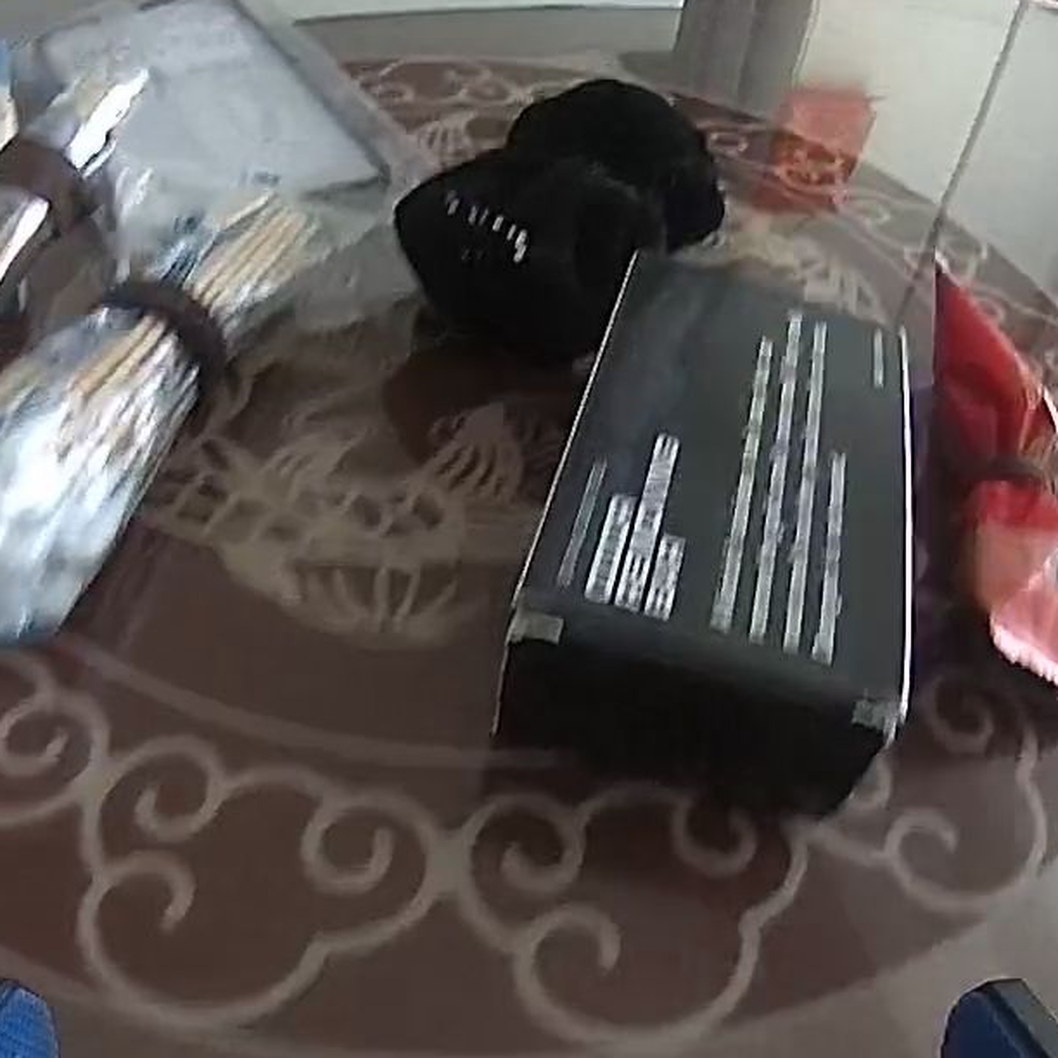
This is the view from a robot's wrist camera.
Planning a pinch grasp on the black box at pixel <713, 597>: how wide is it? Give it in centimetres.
I'd estimate 6 centimetres.
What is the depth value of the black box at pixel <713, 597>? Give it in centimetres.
That's 15 centimetres.
